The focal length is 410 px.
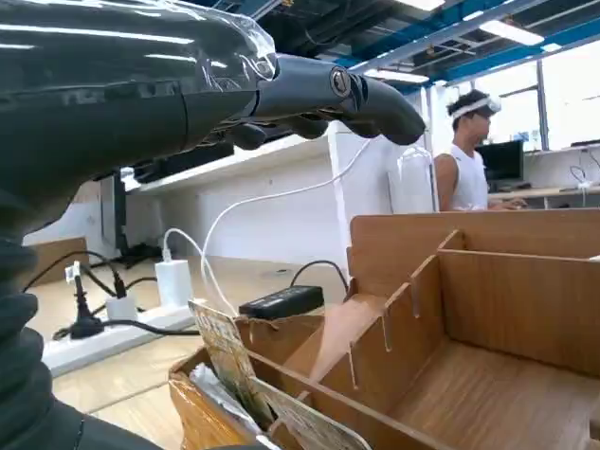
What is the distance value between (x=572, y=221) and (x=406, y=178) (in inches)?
13.37

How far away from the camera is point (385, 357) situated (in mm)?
198

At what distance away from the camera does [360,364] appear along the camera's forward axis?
0.628ft

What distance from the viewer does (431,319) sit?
215 mm

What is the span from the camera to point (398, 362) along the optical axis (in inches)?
7.96

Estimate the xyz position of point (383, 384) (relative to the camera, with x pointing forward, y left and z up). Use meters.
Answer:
(0.197, -0.041, -0.078)

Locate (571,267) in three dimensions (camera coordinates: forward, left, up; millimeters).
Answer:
(164, -113, -18)

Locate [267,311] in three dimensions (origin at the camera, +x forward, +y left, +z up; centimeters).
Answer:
(49.4, 3.9, -10.4)

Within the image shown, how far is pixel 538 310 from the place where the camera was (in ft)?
0.585

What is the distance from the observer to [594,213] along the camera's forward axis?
17.6 cm

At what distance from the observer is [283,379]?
0.629 feet

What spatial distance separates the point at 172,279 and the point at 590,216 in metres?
0.508

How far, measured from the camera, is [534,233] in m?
0.199

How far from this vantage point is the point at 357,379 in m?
0.190
